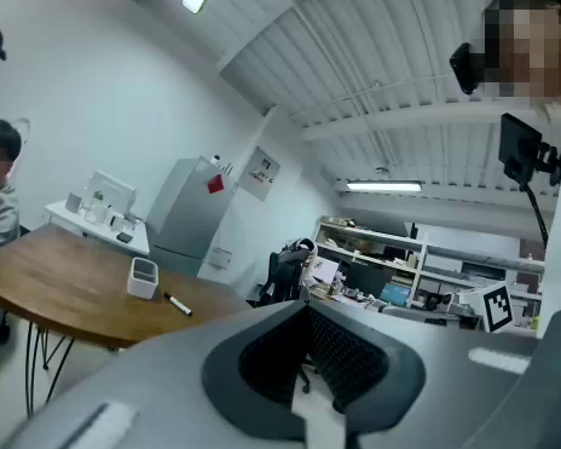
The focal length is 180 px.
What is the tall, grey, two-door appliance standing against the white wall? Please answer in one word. Refrigerator
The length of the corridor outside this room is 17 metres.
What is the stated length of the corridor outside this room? 17 metres
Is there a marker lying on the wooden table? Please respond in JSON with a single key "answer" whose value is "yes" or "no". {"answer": "yes"}
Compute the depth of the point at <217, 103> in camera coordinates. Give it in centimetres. 197 centimetres
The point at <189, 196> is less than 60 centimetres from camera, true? no
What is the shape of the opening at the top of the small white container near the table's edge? The opening is roughly rectangular with rounded corners.
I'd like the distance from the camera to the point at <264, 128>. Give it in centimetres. 227 centimetres
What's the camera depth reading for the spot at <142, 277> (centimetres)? 55 centimetres
